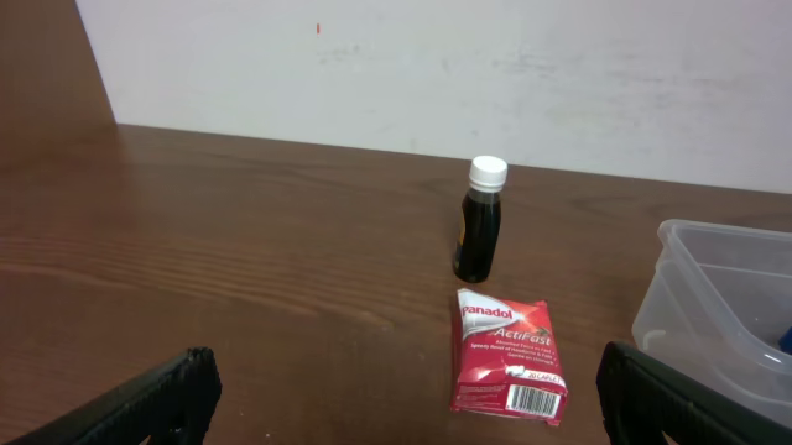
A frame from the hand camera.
To centre the container at (x=713, y=320) in the photo, should the camera be panned right or left? Format: JSON Answer: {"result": "right"}
Compared with panning right, does panning the camera left carry less or more chance of the container at (x=713, y=320) blocking the middle of the view? Format: JSON Answer: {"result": "less"}
If the image is covered over from the bottom upward, is the white cap at (x=488, y=167) hidden before the packet at (x=510, y=385)? Format: JSON Answer: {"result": "no"}
